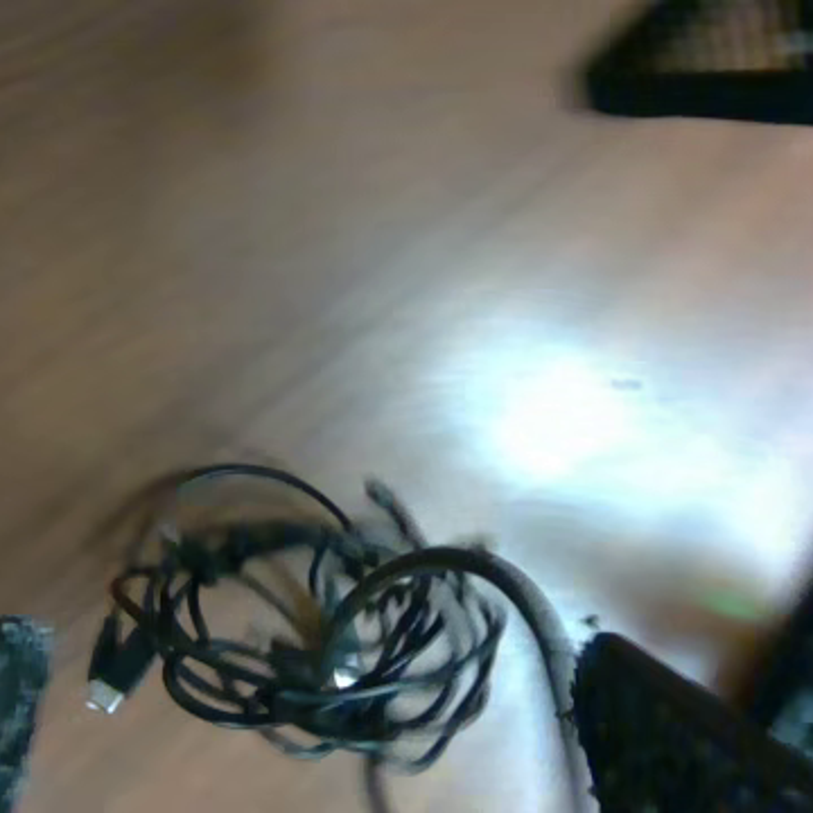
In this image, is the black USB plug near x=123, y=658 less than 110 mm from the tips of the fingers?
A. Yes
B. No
B
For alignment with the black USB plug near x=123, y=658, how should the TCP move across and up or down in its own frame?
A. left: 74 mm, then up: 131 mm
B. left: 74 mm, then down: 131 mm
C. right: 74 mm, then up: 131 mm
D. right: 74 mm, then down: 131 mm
B
